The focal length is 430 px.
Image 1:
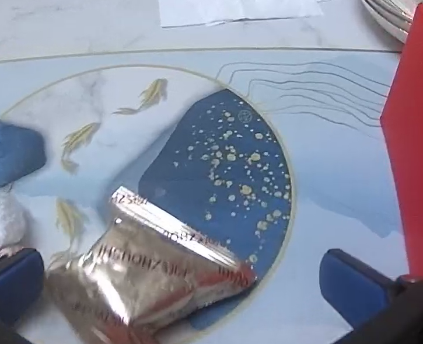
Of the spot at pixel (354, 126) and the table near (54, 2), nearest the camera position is the spot at pixel (354, 126).
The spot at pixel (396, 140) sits 29.6 centimeters from the camera.
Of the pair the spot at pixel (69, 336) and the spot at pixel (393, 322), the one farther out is the spot at pixel (69, 336).
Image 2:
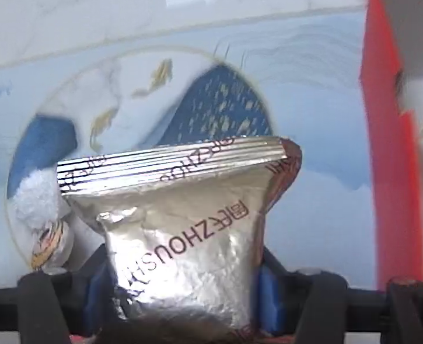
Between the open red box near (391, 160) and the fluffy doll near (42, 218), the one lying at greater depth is the fluffy doll.
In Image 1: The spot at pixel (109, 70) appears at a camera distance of 37.1 centimeters.
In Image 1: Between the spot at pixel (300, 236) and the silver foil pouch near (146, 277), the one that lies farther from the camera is the spot at pixel (300, 236).
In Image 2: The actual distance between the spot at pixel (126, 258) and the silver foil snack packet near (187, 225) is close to 2.0 centimeters.
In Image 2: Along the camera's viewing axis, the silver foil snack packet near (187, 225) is 12.8 centimeters out.
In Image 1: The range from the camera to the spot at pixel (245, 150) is 31.5 centimeters.
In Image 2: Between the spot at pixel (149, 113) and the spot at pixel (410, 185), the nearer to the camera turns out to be the spot at pixel (410, 185).
